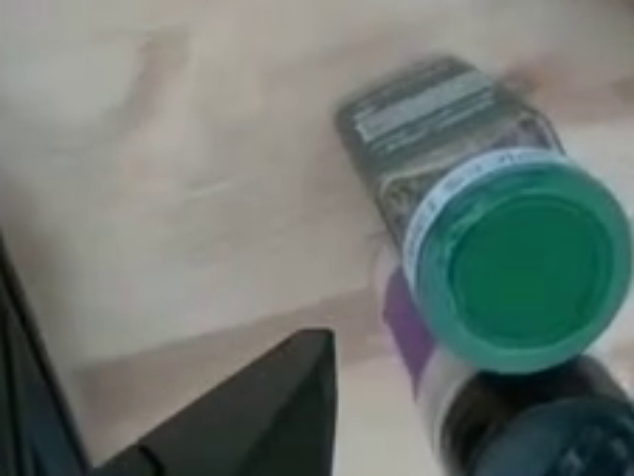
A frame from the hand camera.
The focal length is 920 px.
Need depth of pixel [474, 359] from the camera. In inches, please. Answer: 7.1
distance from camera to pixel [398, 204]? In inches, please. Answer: 7.6
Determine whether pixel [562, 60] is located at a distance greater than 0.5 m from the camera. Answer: nope
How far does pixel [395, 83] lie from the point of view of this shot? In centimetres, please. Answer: 25.8
